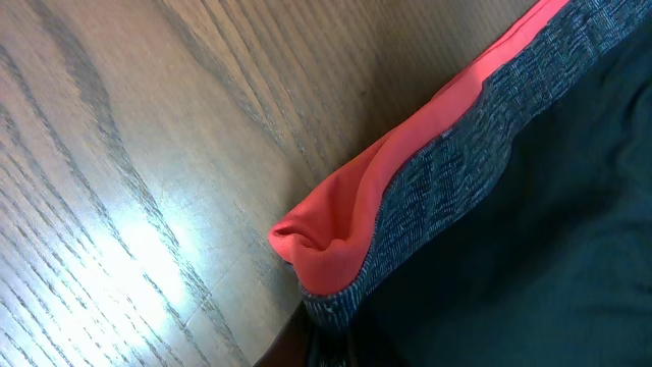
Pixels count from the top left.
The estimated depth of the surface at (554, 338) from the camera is 7.5 inches.
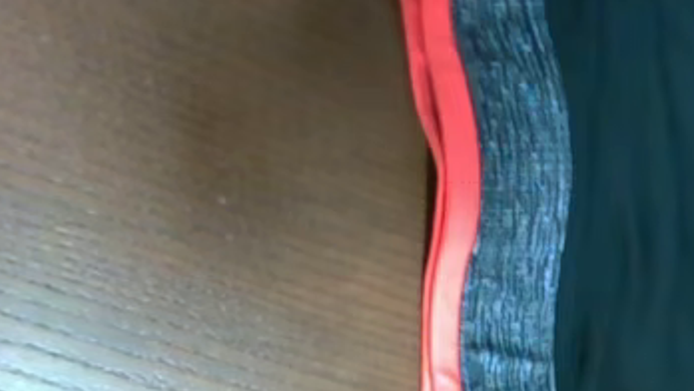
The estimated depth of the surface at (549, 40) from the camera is 8.6 inches.
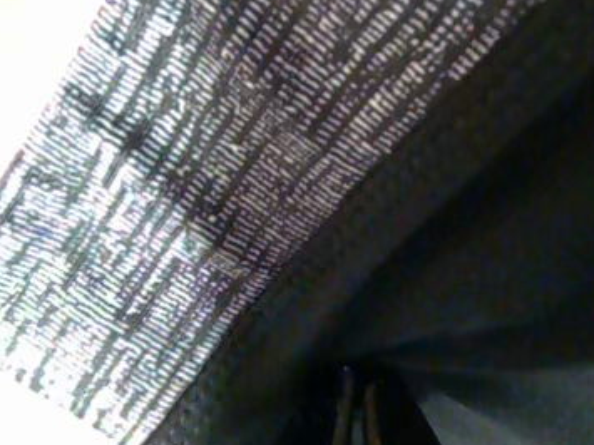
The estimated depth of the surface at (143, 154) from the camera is 3.2 inches.
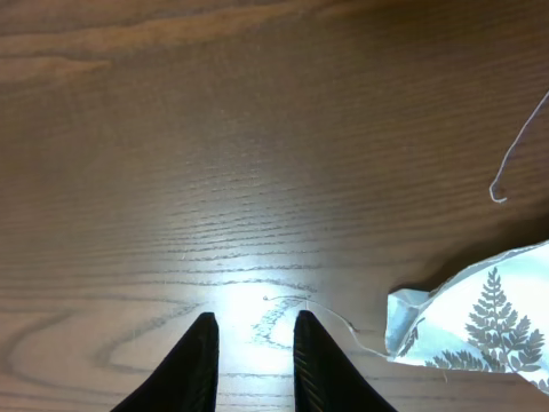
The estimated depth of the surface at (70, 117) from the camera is 10.0 inches.
